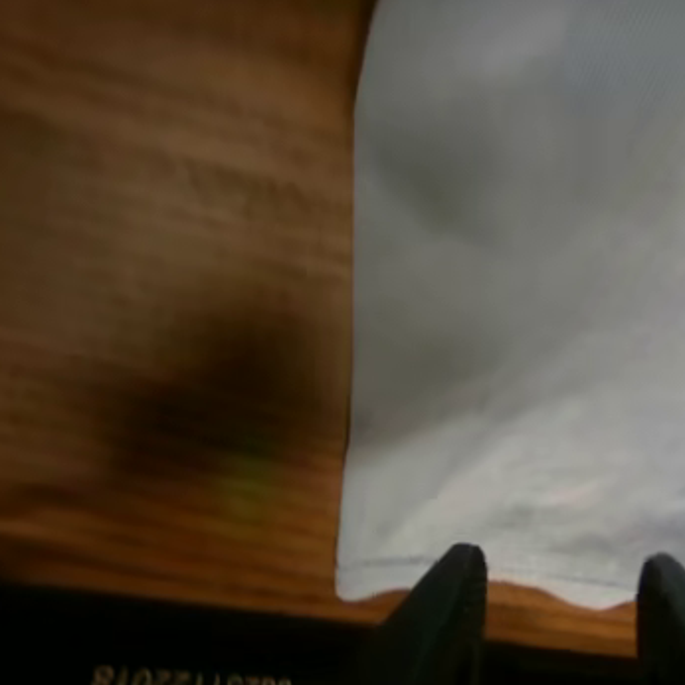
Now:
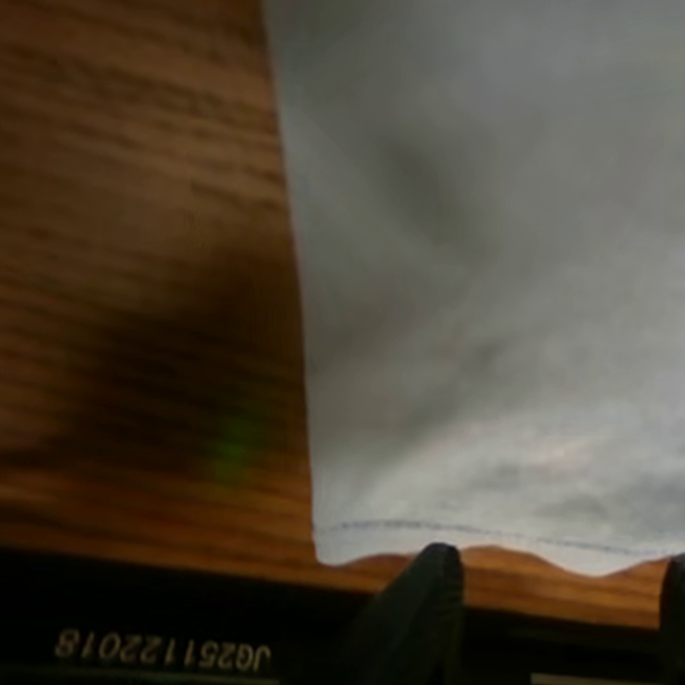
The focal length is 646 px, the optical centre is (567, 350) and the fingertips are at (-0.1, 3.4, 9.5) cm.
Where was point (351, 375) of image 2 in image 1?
[388, 426]
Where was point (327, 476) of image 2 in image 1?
[354, 516]
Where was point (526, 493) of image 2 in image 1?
[538, 532]
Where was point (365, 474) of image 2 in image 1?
[390, 514]
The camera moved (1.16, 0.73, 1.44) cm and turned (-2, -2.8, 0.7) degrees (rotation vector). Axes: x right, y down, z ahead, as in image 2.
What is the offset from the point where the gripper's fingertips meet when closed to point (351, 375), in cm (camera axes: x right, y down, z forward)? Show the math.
Same point in image 1: (388, 426)
Lens distortion: small
Corrected for the turn = (388, 426) rotated by (2, 2.8, -0.7) degrees = (423, 404)
Disparity in x = 423 - 351 = 72 px
Pixels from centre = 423 - 567 = -144 px
Depth = (focal length * move right - pixels from centre * move ahead) / disparity = (646 * 1.16 - (-144) * 1.44) / 72 = (749.36 - (-207.36)) / 72 = 956.72 / 72 = 13.3 cm
Right of the camera = (x - centre x) * depth / focal length = (351 - 567) * 13.3 / 646 = -4.4 cm
Down from the camera = (y - centre y) * depth / focal length = (375 - 350) * 13.3 / 646 = 0.5 cm
Offset = (right, down, depth) - fingertips = (-4.4, 0.5, 13.3) - (-0.1, 3.4, 9.5) = (-4.3, -2.9, 3.8) cm
Between the fingers? no
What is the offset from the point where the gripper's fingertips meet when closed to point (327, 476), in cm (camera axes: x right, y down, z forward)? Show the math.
Same point in image 1: (354, 516)
Lens distortion: small
Corrected for the turn = (354, 516) rotated by (2, 2.8, -0.7) degrees = (392, 492)
Disparity in x = 392 - 327 = 65 px
Pixels from centre = 392 - 567 = -175 px
Depth = (focal length * move right - pixels from centre * move ahead) / disparity = (646 * 1.16 - (-175) * 1.44) / 65 = (749.36 - (-252)) / 65 = 1001.36 / 65 = 15.4 cm
Right of the camera = (x - centre x) * depth / focal length = (327 - 567) * 15.4 / 646 = -5.7 cm
Down from the camera = (y - centre y) * depth / focal length = (476 - 350) * 15.4 / 646 = 3.0 cm
Offset = (right, down, depth) - fingertips = (-5.7, 3.0, 15.4) - (-0.1, 3.4, 9.5) = (-5.6, -0.4, 5.9) cm
Between the fingers? no
